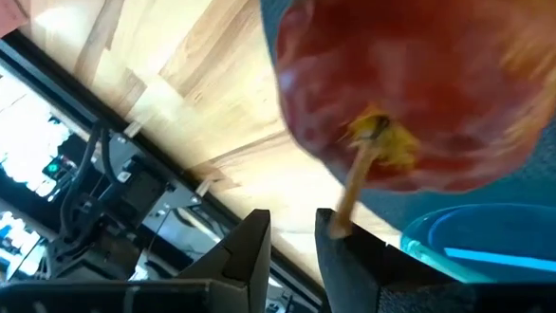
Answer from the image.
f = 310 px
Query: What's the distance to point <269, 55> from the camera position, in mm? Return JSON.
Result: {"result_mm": 186}
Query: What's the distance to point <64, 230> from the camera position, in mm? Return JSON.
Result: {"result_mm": 309}
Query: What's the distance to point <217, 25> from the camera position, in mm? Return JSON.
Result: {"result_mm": 186}
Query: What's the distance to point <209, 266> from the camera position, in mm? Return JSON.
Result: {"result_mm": 63}
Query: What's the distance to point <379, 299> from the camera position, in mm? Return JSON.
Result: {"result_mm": 63}
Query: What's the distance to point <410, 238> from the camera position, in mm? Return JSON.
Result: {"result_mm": 254}
